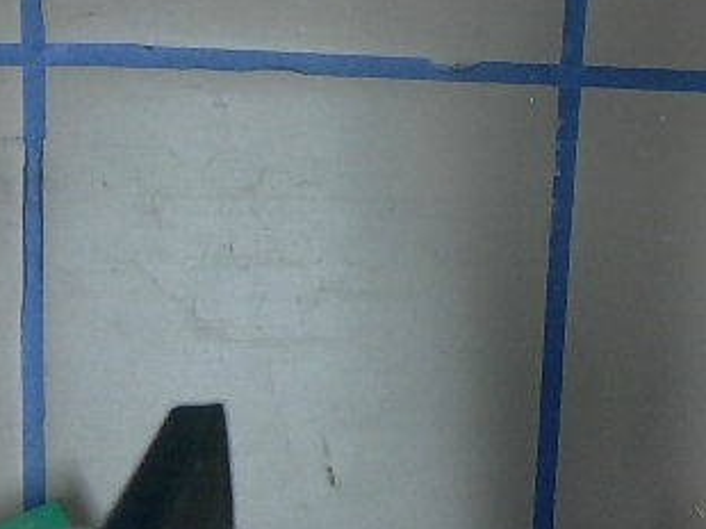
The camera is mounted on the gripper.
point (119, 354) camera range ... 20 in
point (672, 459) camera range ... 20 in
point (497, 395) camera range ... 20 in
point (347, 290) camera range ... 19 in
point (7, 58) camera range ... 19 in
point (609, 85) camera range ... 18 in
